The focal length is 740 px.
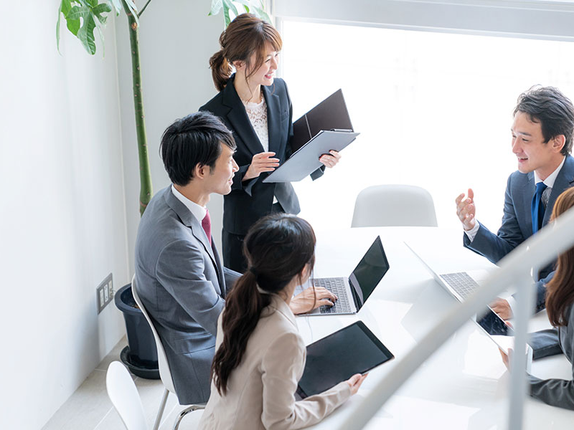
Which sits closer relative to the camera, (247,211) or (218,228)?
(247,211)

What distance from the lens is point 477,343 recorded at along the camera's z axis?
6.89ft

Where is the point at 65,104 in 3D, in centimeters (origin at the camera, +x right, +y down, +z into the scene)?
(-90, -45, 297)

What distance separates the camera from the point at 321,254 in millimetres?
2829

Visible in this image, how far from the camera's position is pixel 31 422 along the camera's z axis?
286cm

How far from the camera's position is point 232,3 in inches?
121

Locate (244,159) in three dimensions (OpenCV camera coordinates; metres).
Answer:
(-0.18, -0.23, 3.04)

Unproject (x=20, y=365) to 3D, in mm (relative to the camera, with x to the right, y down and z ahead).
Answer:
(-1006, 568, 2738)

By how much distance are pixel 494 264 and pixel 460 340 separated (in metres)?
0.68

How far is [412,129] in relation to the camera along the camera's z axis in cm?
373

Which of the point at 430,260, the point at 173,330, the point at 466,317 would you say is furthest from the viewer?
the point at 430,260

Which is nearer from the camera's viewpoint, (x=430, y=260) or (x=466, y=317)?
(x=466, y=317)

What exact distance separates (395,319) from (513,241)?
74cm

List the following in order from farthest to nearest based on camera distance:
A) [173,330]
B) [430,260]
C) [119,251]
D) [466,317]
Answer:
[119,251] → [430,260] → [173,330] → [466,317]

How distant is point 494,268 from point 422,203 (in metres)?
0.74

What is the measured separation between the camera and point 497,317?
214cm

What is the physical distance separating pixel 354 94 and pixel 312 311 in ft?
5.59

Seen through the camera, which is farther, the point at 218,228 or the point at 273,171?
the point at 218,228

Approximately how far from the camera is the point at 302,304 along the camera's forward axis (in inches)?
90.2

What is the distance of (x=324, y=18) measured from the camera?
11.7 feet

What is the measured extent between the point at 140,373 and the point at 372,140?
5.32ft

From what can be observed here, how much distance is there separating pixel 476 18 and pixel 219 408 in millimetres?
2367

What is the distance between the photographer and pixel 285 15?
11.8 ft
